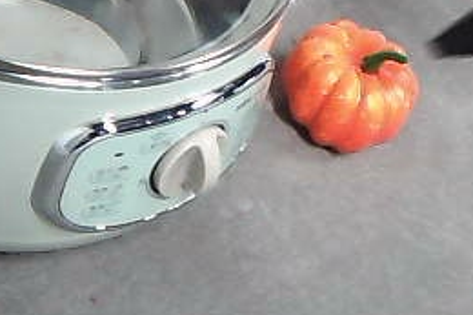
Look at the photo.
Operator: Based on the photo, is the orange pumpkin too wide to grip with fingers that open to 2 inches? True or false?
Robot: true
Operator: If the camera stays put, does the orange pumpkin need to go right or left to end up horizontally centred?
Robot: left
